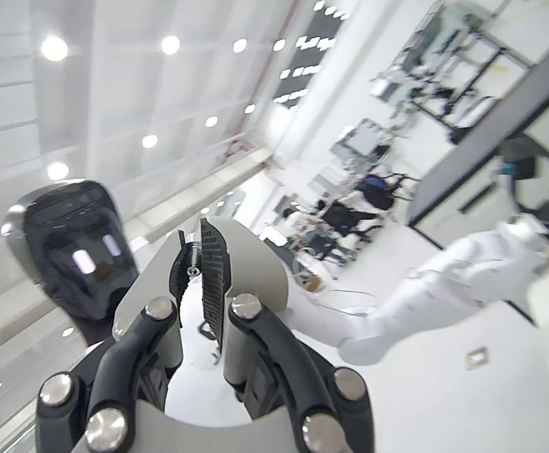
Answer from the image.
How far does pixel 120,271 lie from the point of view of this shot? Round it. ~0.4 m
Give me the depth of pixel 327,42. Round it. ~5.6 m
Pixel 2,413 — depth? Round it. ~3.9 m
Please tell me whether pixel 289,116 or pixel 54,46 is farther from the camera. pixel 289,116
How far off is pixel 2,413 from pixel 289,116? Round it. ~8.0 m
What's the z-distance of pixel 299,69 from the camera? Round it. ~6.1 m
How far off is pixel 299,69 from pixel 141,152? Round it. ~3.7 m
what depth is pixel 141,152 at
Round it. ~4.6 m
